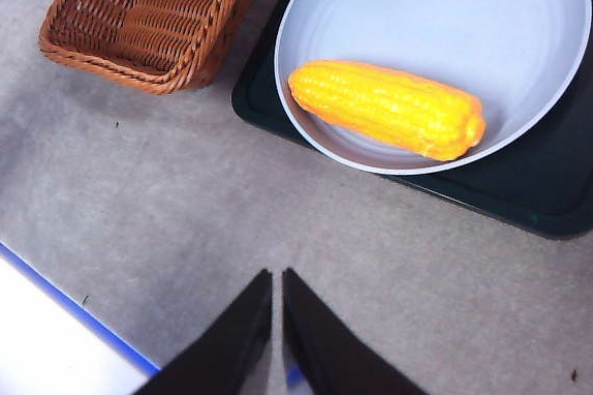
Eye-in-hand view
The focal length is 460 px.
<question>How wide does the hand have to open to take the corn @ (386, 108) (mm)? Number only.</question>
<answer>45</answer>
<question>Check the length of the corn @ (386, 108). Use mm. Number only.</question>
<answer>130</answer>
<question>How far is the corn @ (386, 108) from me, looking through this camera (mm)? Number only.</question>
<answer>280</answer>
